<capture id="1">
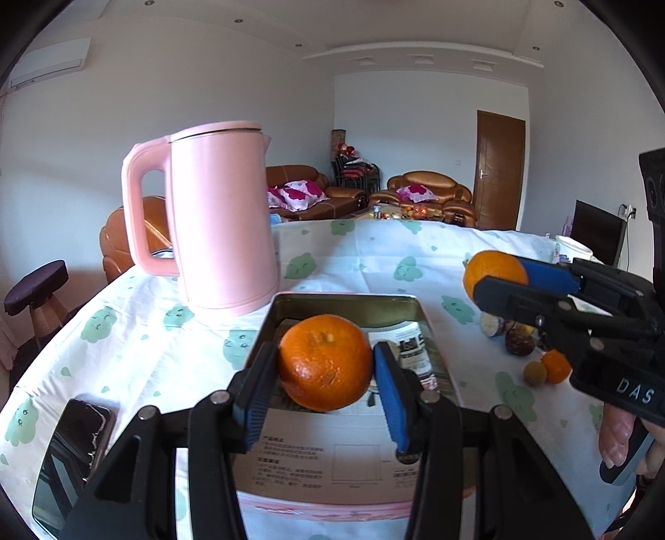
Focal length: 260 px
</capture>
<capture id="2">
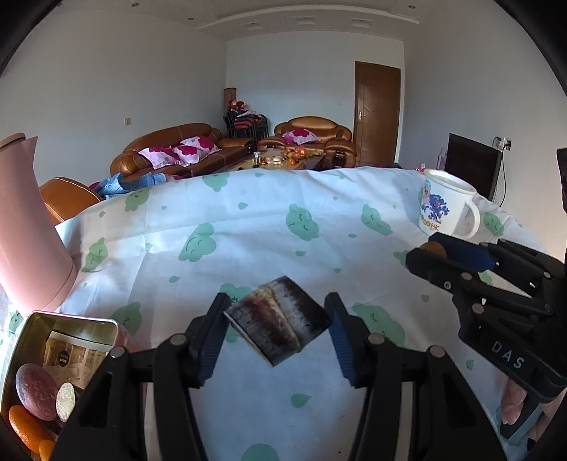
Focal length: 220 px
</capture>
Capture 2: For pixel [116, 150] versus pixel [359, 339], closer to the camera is pixel [359, 339].
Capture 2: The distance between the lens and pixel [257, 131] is 359.6 centimetres.
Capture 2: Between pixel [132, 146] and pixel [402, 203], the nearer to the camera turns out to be pixel [402, 203].
